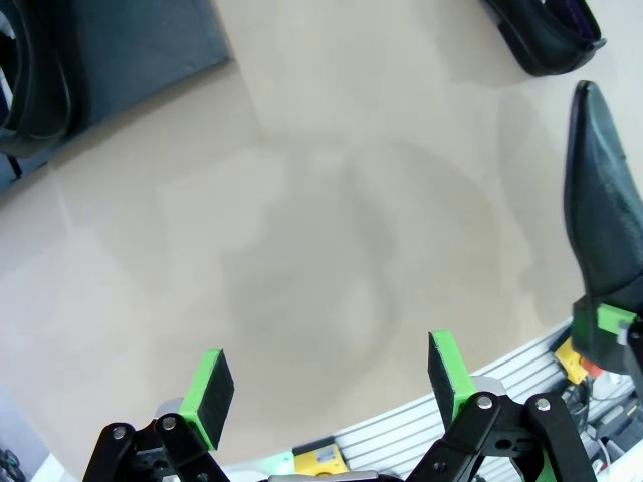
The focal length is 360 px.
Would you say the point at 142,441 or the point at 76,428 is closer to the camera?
the point at 142,441

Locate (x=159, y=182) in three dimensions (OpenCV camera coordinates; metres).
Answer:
(-0.154, -0.061, 0.317)

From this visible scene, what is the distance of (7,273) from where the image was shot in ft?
1.031

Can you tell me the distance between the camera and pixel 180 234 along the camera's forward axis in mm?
328

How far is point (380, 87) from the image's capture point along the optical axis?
1.045ft

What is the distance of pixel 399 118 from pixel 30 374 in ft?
1.743

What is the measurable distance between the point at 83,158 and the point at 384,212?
30.6cm

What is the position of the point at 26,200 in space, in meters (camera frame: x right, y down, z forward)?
(-0.325, -0.051, 0.303)

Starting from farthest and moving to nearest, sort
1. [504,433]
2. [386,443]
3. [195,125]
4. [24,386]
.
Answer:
[386,443]
[24,386]
[195,125]
[504,433]

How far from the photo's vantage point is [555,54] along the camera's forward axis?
0.865ft

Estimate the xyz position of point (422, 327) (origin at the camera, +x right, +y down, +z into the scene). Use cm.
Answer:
(10.5, 8.5, 36.8)

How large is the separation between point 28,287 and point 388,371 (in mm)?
422

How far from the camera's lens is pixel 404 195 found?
1.116ft

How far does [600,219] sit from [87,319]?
19.27 inches

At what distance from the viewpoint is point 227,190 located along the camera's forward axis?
1.065ft

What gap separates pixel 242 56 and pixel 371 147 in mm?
148

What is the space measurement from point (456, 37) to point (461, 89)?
0.058 metres

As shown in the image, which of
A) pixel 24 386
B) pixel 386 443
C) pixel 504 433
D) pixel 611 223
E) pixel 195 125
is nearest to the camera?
pixel 504 433

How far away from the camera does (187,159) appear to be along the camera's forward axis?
316mm

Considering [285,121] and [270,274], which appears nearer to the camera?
[285,121]

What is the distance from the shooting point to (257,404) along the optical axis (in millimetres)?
369

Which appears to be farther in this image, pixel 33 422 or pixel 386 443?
pixel 386 443

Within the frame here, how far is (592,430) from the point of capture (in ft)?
1.934
